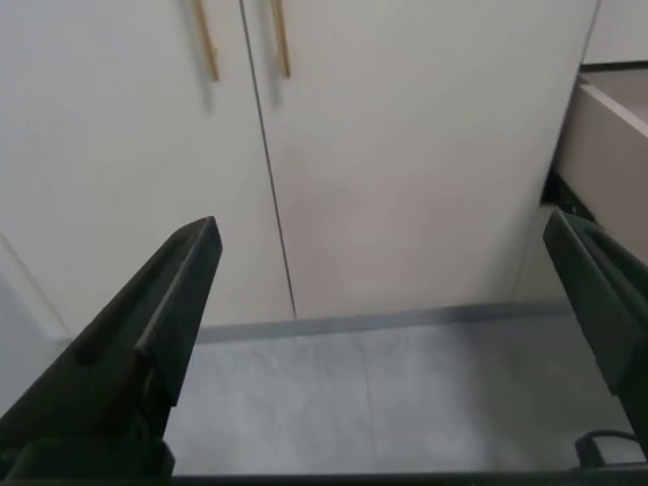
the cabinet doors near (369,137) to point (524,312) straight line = 56 cm
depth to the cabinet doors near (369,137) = 56 cm
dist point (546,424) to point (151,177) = 74 cm
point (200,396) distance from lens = 80 cm
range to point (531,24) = 48 cm
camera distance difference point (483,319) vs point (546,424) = 17 cm
